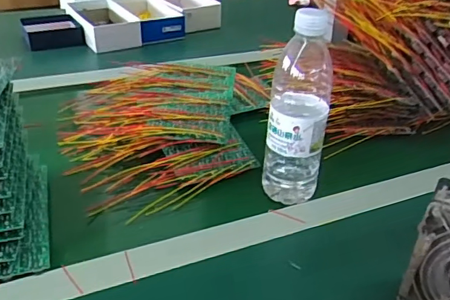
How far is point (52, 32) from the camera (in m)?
0.91
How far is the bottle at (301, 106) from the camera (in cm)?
52.0
